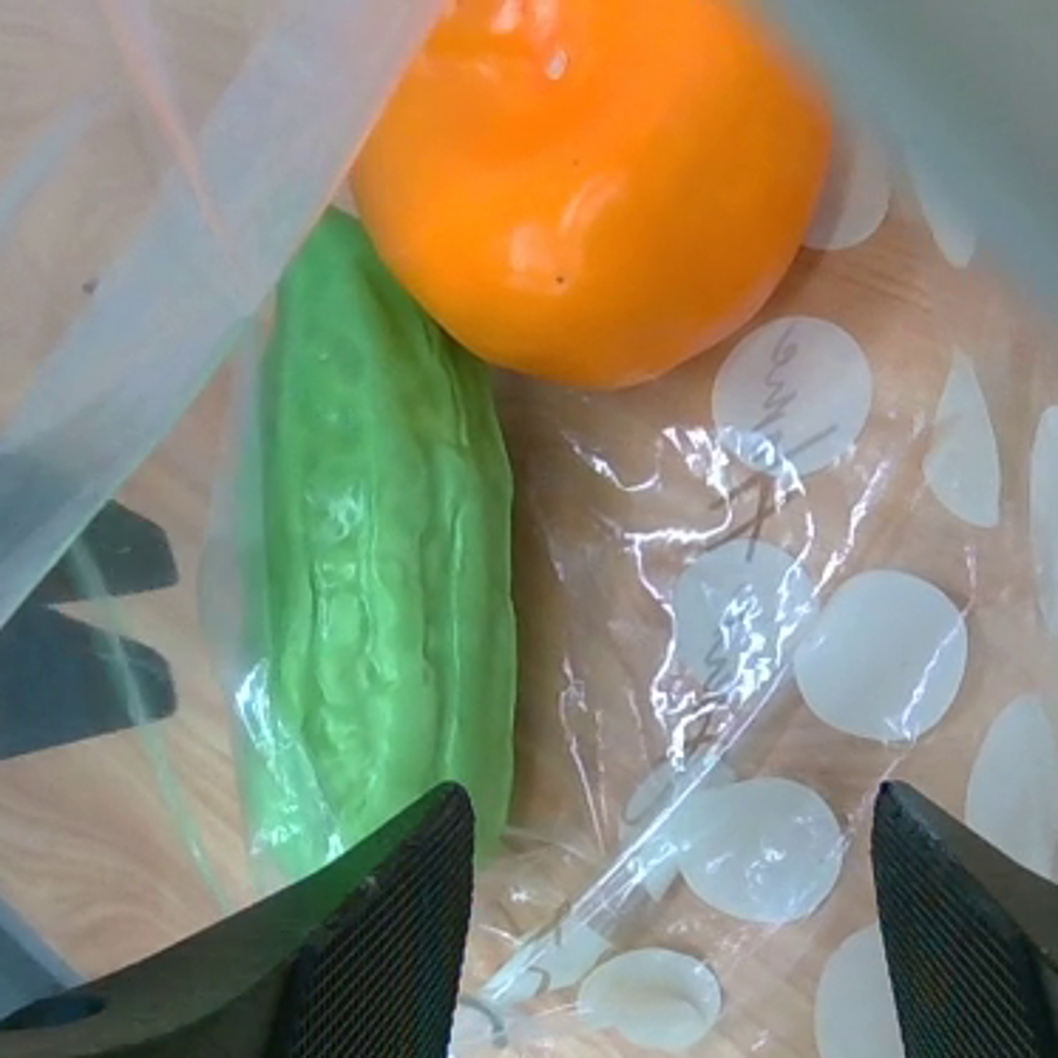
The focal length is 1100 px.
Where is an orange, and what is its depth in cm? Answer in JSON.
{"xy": [591, 177], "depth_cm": 15.4}
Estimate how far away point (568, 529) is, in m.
0.220
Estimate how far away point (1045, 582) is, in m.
0.181
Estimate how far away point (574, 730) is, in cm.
21.9
